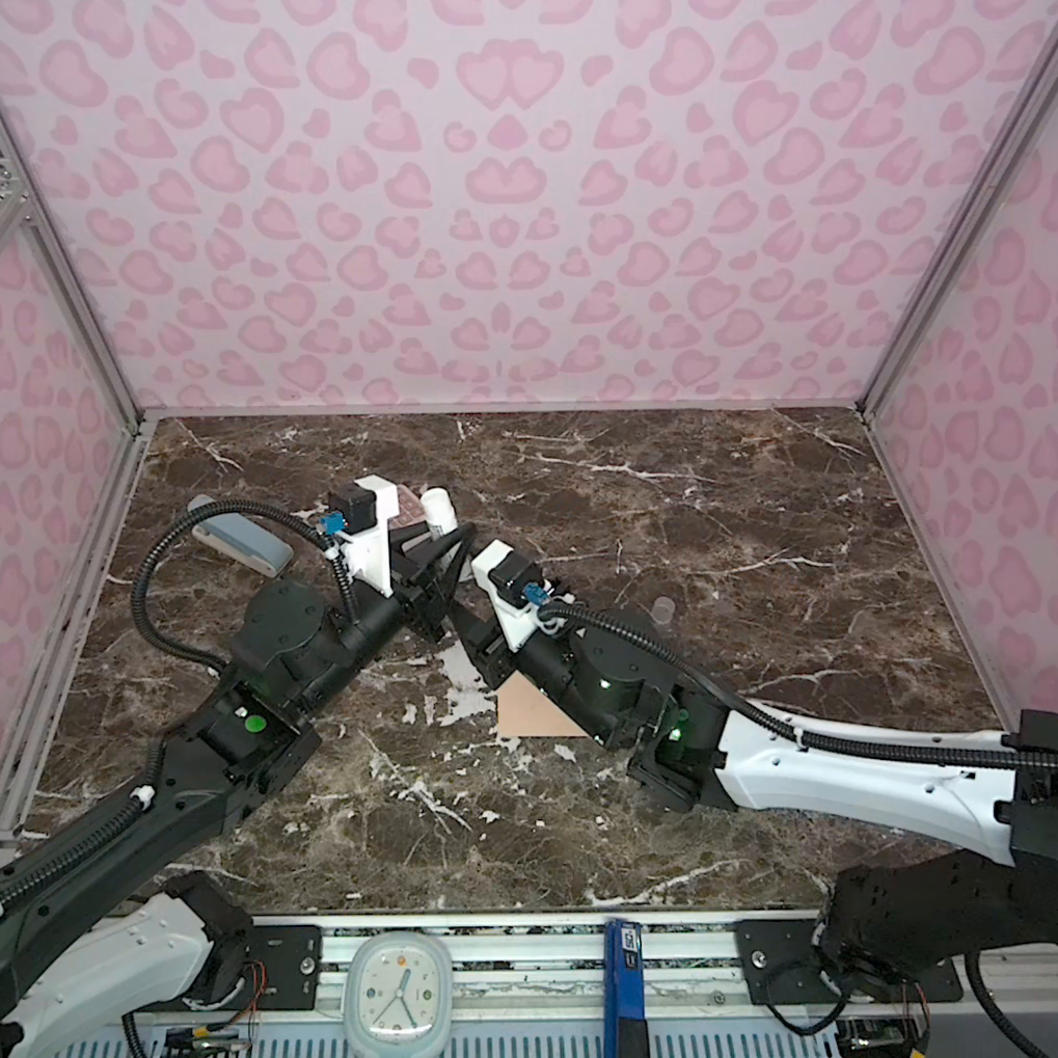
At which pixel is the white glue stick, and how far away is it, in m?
(440, 515), 0.664 m
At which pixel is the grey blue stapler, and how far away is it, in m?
(243, 538), 1.027 m
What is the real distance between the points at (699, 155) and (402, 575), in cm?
67.6
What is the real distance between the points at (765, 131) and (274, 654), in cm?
83.9
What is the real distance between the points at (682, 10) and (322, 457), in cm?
73.9
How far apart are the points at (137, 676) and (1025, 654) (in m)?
1.093
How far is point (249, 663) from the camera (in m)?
0.526
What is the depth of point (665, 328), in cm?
116.4
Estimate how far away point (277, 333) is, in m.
1.162
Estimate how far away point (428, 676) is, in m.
0.944
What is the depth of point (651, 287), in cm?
110.2
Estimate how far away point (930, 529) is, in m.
1.137
